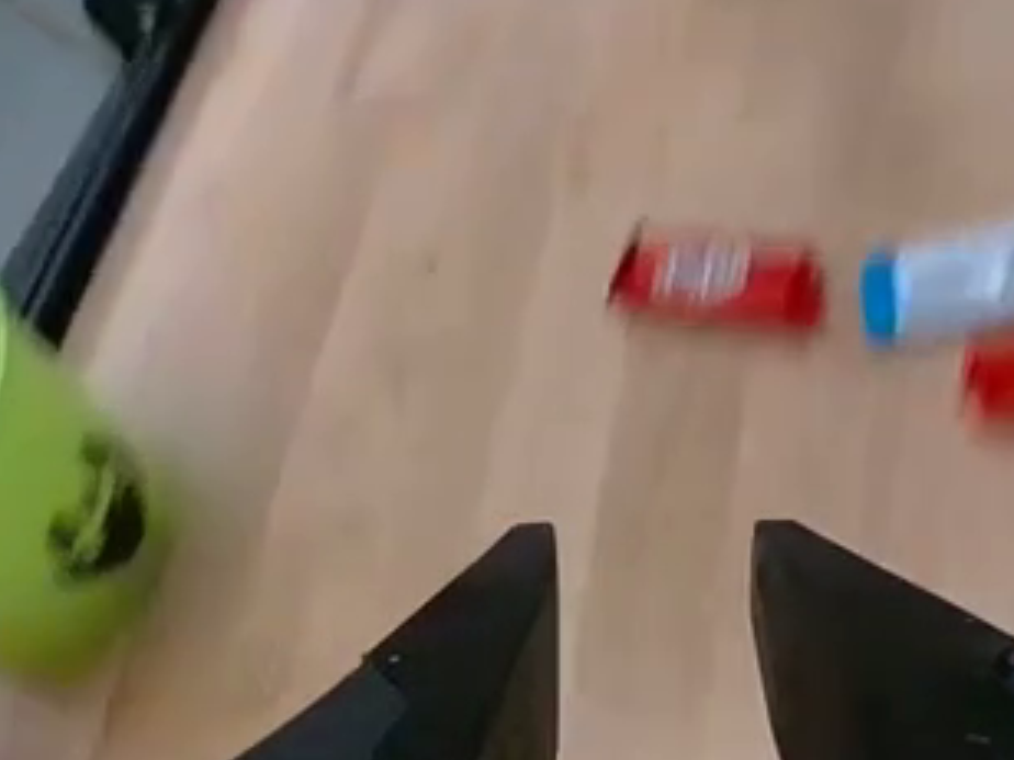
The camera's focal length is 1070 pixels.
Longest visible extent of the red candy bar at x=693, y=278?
around 7.8 cm
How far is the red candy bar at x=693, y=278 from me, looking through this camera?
around 40.6 cm
